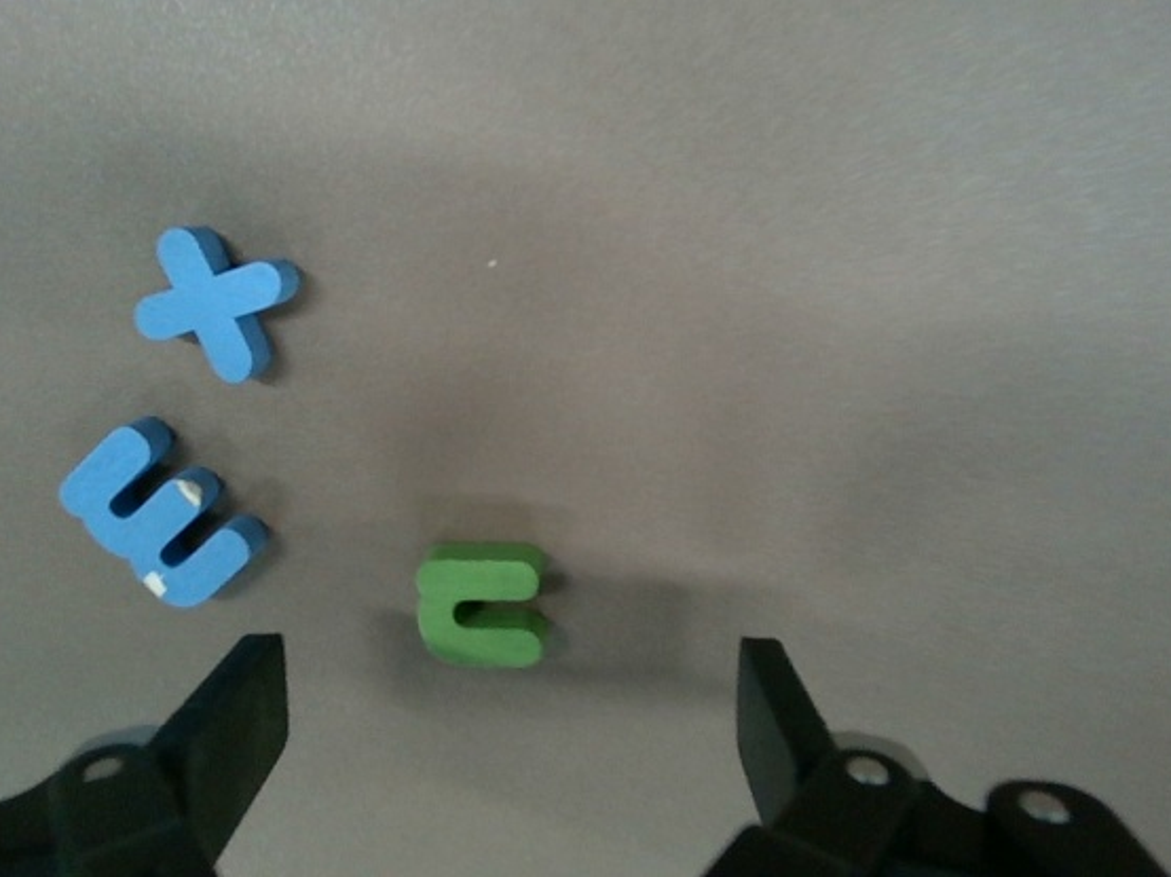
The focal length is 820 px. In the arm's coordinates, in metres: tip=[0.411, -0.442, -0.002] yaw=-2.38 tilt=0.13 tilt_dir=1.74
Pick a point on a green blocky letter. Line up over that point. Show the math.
Green blocky letter: pixel (463, 575)
Spot straight below the gripper: (515, 671)
Error right in the image ≈ -0.008 m
Error up in the image ≈ 0.025 m
Image right, in the arm's axes = (cos(yaw), sin(yaw)) = (cos(-2.38), sin(-2.38)) = (-0.724, -0.690)
Image up, in the arm's axes = (-sin(yaw), cos(yaw)) = (0.690, -0.724)
Move = error right × image right + error up × image up = -0.008 × (-0.724, -0.690) + 0.025 × (0.690, -0.724) = (0.023, -0.013) m
Target = tip + move = (0.411, -0.442) + (0.023, -0.013) = (0.434, -0.455) m
Length of the move = √(0.023² + (-0.013)²) = 0.026 m
Lined up to begin with (within 0.02 m)? 0.026 ≥ 0.02, so no
